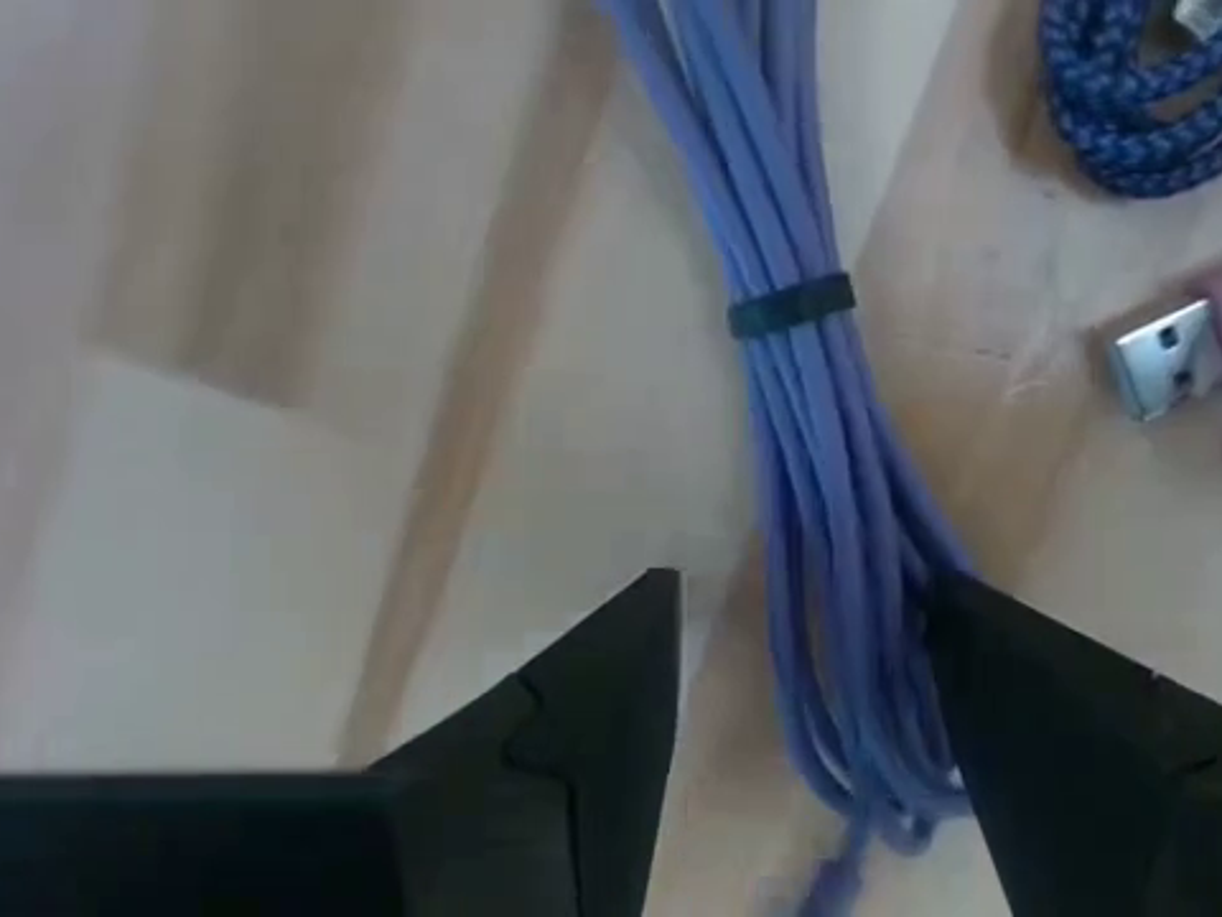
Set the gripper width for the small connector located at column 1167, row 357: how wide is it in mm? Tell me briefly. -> About 14 mm, judging by the image.
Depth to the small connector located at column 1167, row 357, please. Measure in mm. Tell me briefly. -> About 106 mm.
